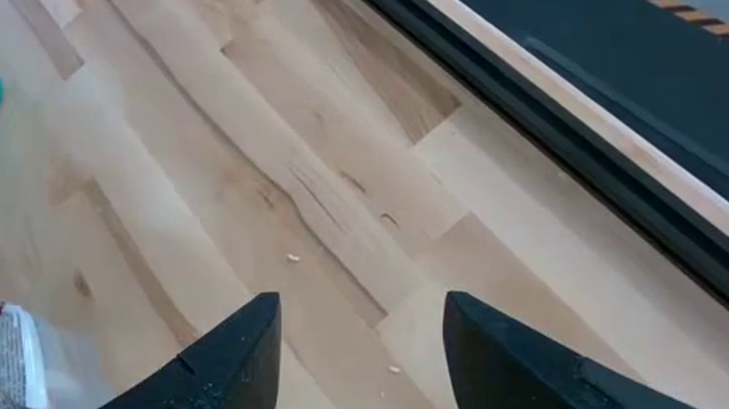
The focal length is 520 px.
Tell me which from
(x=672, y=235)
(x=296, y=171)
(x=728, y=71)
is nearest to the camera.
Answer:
(x=672, y=235)

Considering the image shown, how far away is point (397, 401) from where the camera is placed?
0.905 feet

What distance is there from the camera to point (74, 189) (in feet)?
1.222

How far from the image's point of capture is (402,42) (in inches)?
13.90

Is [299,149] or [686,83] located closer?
[299,149]

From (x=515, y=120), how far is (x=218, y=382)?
280 millimetres

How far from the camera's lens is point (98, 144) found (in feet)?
1.252

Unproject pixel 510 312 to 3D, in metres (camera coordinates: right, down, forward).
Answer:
(0.077, 0.058, 0.280)

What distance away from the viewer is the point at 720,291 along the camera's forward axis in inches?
10.23

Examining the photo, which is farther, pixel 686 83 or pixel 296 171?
pixel 686 83

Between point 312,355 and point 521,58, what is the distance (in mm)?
213

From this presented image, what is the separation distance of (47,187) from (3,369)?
17.7 centimetres

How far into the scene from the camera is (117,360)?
0.318 m

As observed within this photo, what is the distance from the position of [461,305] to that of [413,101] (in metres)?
0.251

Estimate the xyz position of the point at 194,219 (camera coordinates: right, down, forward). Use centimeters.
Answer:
(-11.4, 1.0, 34.1)

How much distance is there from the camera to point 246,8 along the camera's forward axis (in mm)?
394

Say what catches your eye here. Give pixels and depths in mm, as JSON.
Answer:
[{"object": "table", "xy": [360, 379], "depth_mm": 284}]

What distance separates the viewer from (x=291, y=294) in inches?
12.16
